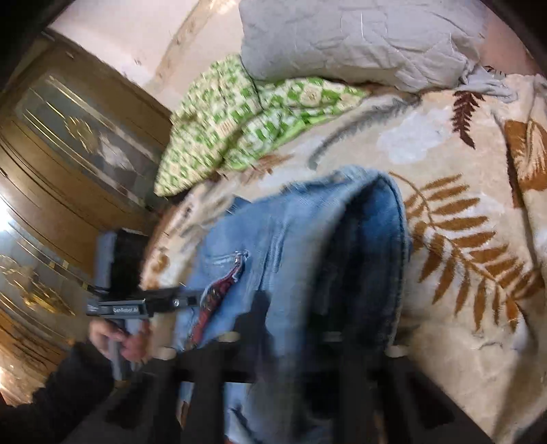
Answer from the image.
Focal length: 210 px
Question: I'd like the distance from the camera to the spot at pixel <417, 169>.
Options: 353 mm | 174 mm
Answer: 174 mm

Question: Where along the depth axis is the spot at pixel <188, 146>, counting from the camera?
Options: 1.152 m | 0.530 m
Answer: 0.530 m

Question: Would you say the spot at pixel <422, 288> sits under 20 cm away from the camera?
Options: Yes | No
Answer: Yes

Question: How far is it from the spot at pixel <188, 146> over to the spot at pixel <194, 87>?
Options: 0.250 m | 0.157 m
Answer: 0.250 m

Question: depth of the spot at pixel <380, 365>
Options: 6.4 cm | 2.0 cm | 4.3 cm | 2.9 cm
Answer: 6.4 cm

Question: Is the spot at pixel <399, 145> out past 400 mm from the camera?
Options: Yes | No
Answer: No

